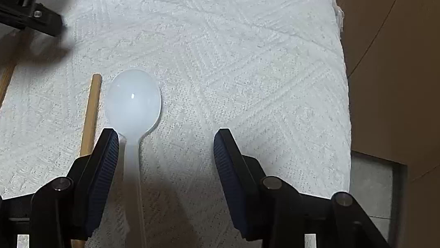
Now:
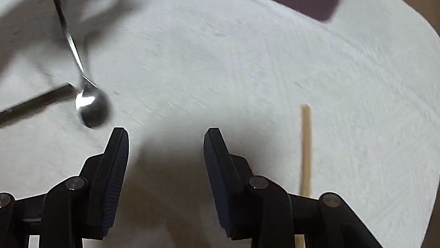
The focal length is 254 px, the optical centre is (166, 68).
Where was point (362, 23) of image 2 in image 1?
out of view
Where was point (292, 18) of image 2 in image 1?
out of view
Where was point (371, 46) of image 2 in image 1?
out of view
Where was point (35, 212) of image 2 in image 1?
on the gripper
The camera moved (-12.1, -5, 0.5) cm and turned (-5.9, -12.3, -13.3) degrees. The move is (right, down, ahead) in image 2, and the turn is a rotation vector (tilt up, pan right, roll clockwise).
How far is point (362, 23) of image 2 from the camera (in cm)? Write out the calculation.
Match in image 1: out of view, so can't triangulate
Depth ≈ 22.1 cm
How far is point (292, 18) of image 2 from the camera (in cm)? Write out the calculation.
Match in image 1: out of view, so can't triangulate
Depth ≈ 22.8 cm
